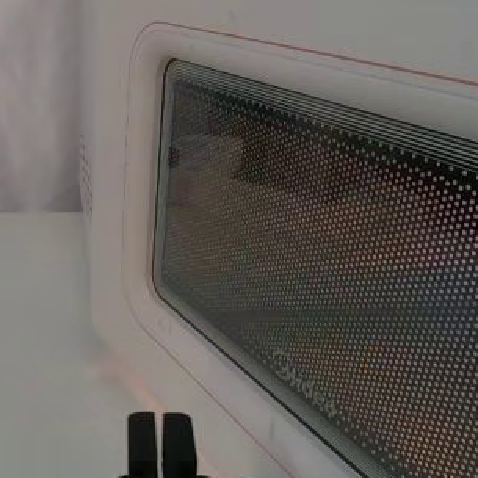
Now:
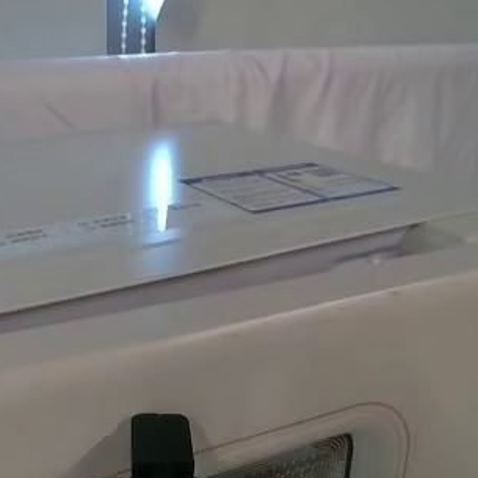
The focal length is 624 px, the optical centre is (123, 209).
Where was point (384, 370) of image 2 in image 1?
out of view
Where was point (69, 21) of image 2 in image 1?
out of view
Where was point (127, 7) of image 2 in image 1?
out of view
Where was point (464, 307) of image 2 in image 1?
out of view
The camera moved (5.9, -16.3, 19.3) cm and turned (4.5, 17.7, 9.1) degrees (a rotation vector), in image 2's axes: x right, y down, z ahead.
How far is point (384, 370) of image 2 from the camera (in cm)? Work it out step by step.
In image 1: out of view, so can't triangulate
Depth ≈ 20.5 cm
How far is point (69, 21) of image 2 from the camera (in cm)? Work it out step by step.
In image 1: out of view, so can't triangulate
Depth ≈ 73.2 cm
